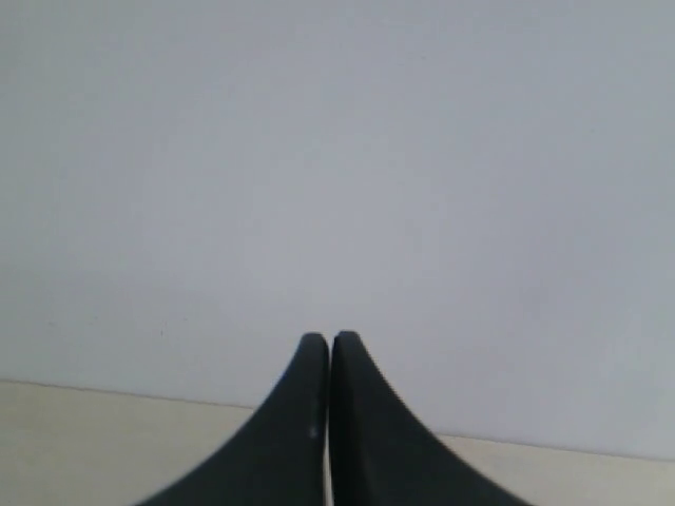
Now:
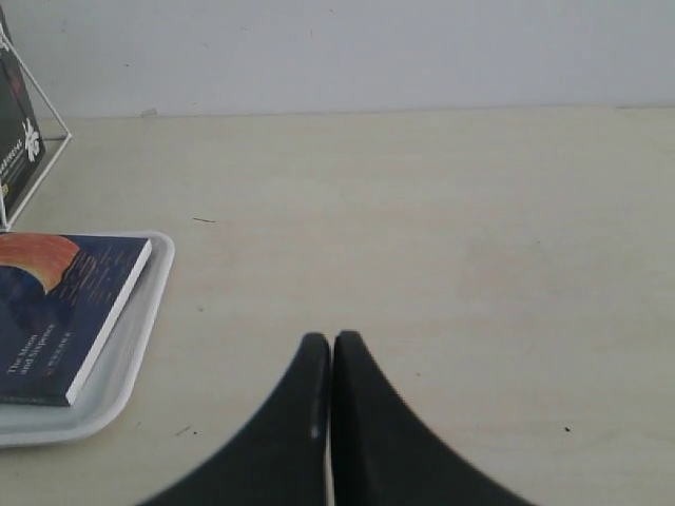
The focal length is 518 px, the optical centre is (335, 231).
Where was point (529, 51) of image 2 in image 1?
hidden
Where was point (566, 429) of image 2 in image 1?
out of view
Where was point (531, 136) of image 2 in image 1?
hidden
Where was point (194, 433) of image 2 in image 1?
out of view
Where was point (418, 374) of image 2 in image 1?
out of view
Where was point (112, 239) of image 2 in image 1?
out of view
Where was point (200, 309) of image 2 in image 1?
out of view
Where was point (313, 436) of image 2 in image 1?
on the gripper
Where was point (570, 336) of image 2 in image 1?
out of view
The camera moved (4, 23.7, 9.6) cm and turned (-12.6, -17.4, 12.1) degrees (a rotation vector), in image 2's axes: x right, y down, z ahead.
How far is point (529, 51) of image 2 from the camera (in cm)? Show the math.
Match in image 1: hidden, so can't triangulate
Depth by eye ≈ 62.6 cm
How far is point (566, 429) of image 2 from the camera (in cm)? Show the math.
Match in image 1: out of view, so can't triangulate
Depth by eye ≈ 29.7 cm
